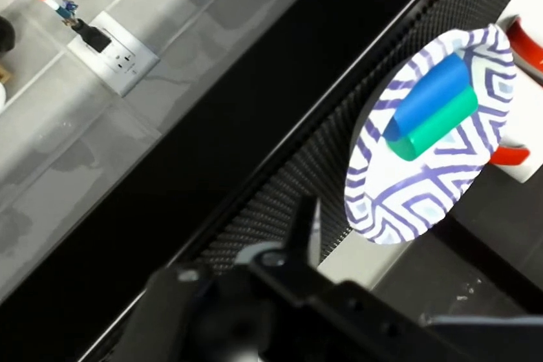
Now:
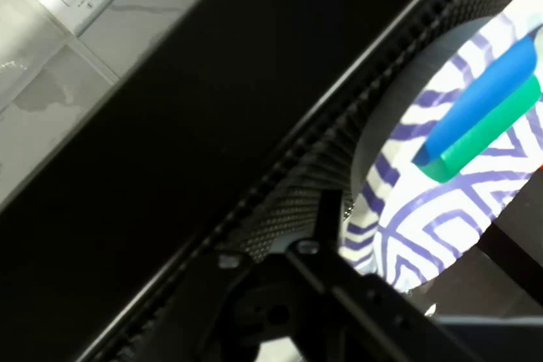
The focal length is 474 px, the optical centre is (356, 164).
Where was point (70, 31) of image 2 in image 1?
[117, 92]
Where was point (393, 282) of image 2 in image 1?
[384, 237]
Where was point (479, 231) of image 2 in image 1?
[444, 209]
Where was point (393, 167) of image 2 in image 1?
[376, 127]
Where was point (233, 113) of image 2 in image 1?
[281, 95]
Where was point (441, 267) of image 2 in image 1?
[416, 233]
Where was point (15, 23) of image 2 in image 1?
[71, 88]
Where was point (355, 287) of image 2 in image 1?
on the gripper
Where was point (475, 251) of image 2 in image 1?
[458, 259]
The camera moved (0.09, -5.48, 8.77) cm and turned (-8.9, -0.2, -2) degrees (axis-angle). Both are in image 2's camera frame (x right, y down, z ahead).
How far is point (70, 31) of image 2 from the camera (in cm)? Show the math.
Same point in image 1: (117, 92)
Lens distortion: small
With the camera's turn undone = (117, 92) rotated by (8.9, 0.2, 2) degrees = (114, 6)
Shift in x = 114 - 70 = 44 px
Pixels from centre = 114 - 356 = -242 px
Depth = (focal length * move right - pixels from centre * move ahead) / shift = (474 * 0.09 - (-242) * 8.77) / 44 = (42.66 - (-2122.34)) / 44 = 2165 / 44 = 49.2 cm
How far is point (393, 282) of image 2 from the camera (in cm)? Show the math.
Same point in image 1: (384, 237)
Lens distortion: small
With the camera's turn undone = (384, 237) rotated by (8.9, 0.2, 2) degrees = (384, 164)
Shift in y = 164 - 282 = -118 px
Pixels from centre = 164 - 164 = 0 px
Depth = (focal length * move down - pixels from centre * move ahead) / shift = (474 * (-5.48) - 0 * 8.77) / (-118) = (-2597.52 - 0) / (-118) = -2597.52 / (-118) = 22.0 cm
